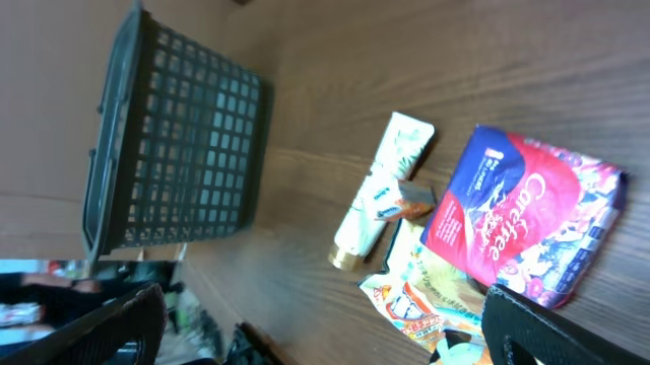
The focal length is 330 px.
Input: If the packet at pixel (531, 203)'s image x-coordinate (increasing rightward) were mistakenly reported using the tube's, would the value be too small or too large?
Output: Too small
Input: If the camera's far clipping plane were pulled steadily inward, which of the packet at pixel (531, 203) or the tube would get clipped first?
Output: The tube
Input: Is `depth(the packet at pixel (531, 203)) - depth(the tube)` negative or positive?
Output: Negative
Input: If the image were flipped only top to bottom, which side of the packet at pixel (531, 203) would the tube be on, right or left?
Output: Left
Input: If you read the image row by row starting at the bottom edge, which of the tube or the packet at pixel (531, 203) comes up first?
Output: The packet
